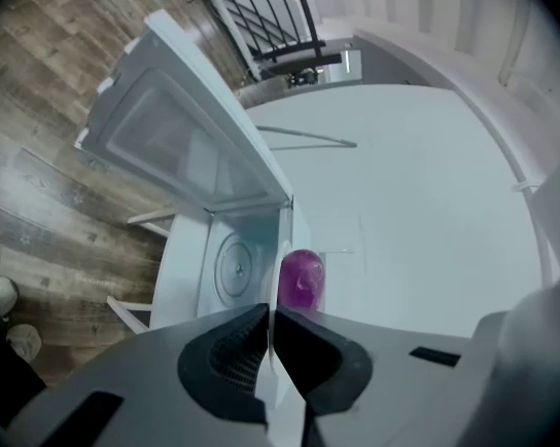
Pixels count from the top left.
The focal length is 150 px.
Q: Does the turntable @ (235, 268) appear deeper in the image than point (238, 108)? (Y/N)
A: Y
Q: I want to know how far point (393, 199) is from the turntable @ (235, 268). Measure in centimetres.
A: 70.0 centimetres
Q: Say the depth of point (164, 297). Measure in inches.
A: 10.2 inches
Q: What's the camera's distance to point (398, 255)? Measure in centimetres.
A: 52.5 centimetres
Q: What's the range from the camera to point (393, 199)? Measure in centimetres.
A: 60.6 centimetres
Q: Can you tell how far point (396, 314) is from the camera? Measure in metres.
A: 0.449 metres
